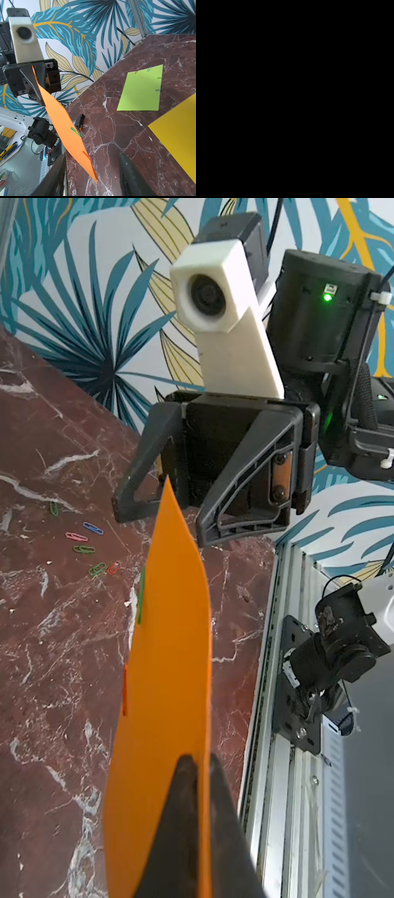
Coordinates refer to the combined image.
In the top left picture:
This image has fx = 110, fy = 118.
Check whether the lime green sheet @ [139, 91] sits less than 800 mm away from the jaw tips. Yes.
